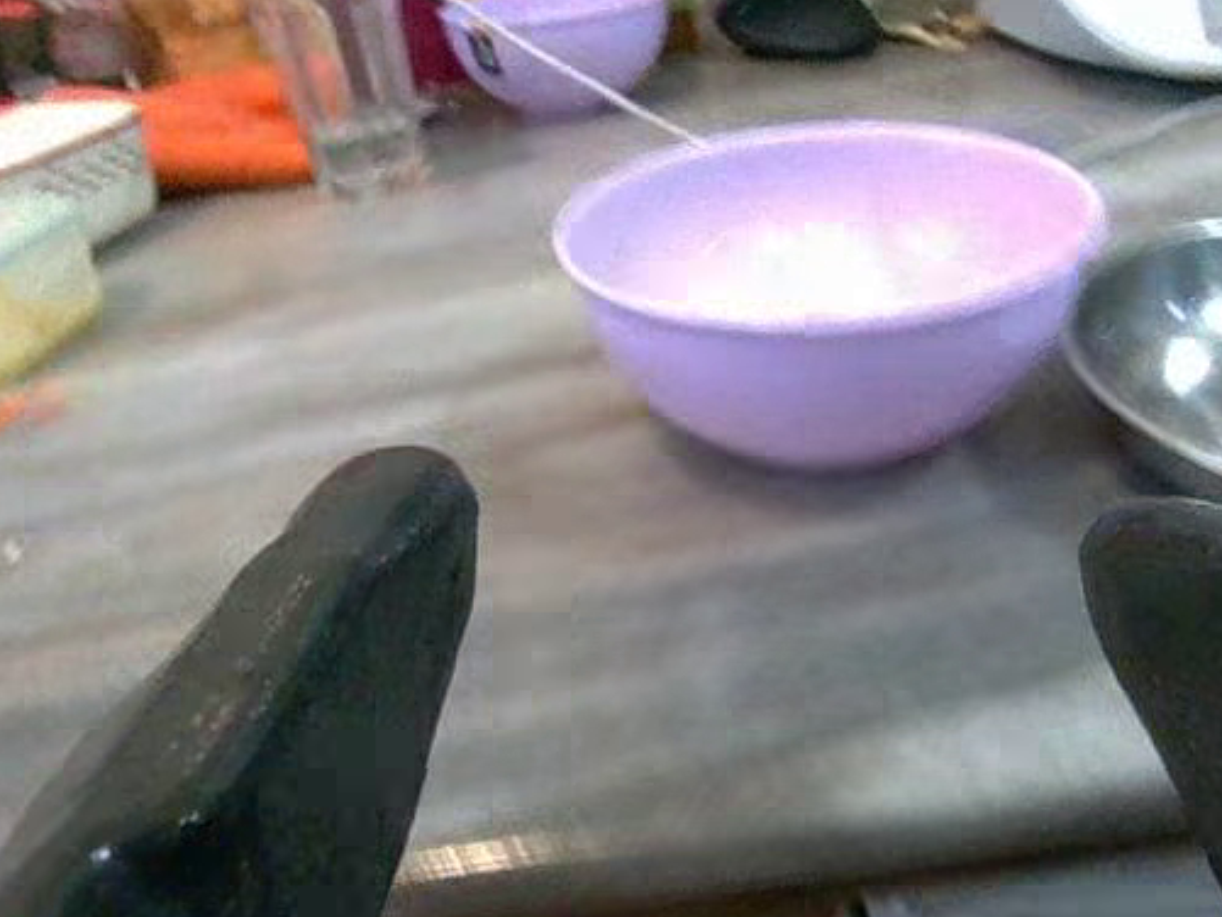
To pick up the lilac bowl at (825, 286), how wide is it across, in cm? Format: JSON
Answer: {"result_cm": 11.4}
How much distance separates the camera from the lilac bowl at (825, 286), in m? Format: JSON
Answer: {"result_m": 0.305}
